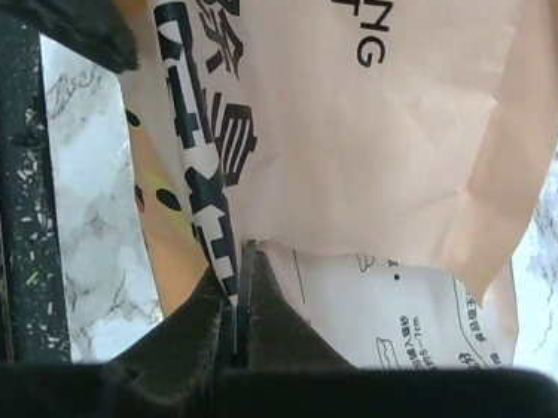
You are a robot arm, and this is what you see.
does the point at column 204, row 26 sit closer to the lens than the point at column 356, row 353 does
yes

In this picture, how far from the camera is the point at column 451, row 244 in millimetres? Leave out the unit.
151

Estimate how far from the lens the point at column 149, row 170 is. (Unit: millimetres) Leave out the unit.
160

